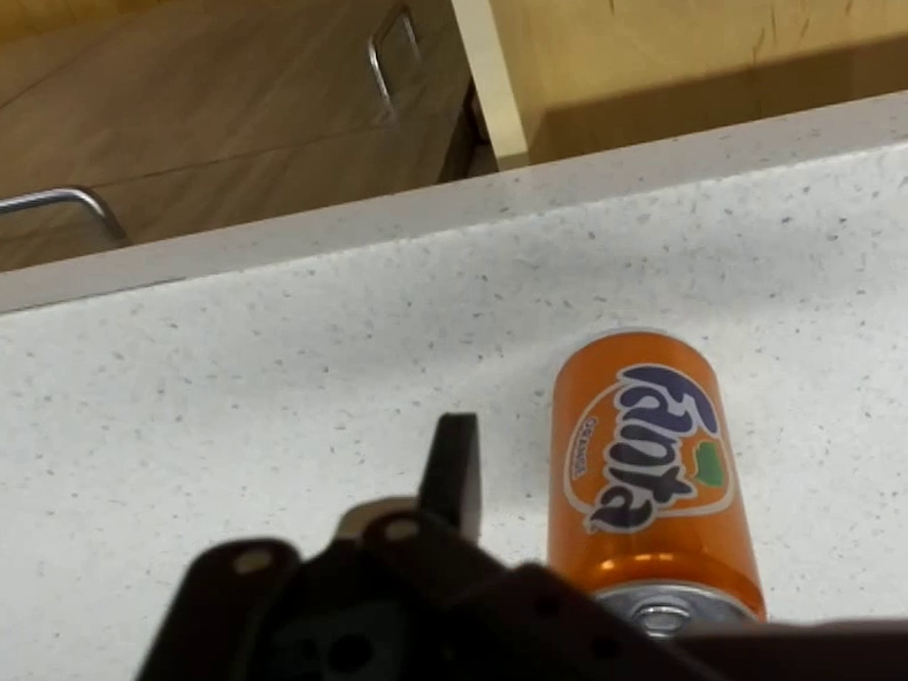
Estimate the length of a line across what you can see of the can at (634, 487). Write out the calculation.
Physical size ~ 5.4 cm
Opposite edges: (549, 506), (735, 466)
Apparent size = sqrt((735 - 549)**2 + (506 - 466)**2) = 190 px
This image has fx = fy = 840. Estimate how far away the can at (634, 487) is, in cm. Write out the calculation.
Distance = focal length * physical size / apparent size = 840 * 5.4 / 190 = 23.9 cm
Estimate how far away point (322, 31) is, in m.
0.66
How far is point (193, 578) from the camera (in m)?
0.10
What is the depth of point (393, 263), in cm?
26.6
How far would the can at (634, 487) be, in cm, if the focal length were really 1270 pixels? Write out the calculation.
Distance = focal length * physical size / apparent size = 1270 * 5.4 / 190 = 36.1 cm
